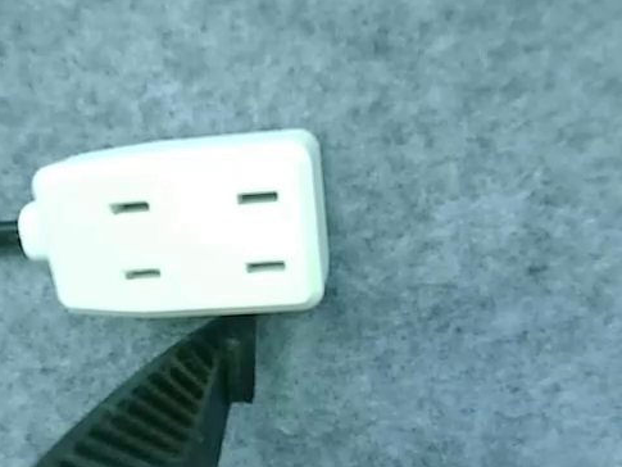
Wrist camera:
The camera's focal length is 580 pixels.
<question>Determine whether the spot at (308, 317) or the white outlet block at (182, 237) is closer to the camera.
a: the spot at (308, 317)
b: the white outlet block at (182, 237)</question>
<answer>b</answer>
<question>Could you check if the spot at (611, 245) is closer to the camera than 0.08 meters?
a: Yes
b: No</question>
<answer>b</answer>
<question>Distance of the spot at (496, 366) from the lens?
a: 0.335 meters
b: 0.076 meters
c: 0.124 meters
d: 0.204 meters</question>
<answer>c</answer>
